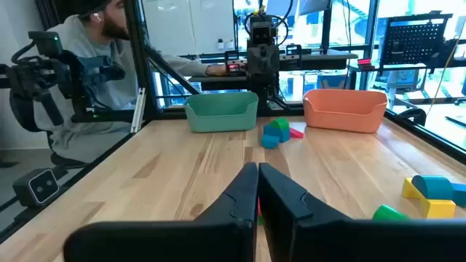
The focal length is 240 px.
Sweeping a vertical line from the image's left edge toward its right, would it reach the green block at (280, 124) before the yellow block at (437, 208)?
Yes.
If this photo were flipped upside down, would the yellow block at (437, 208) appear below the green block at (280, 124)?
No.
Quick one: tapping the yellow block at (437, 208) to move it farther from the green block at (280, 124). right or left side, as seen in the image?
Left.
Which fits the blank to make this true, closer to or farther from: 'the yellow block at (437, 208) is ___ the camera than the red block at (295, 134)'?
Closer to.
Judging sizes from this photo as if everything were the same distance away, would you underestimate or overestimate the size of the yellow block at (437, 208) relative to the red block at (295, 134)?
Overestimate.
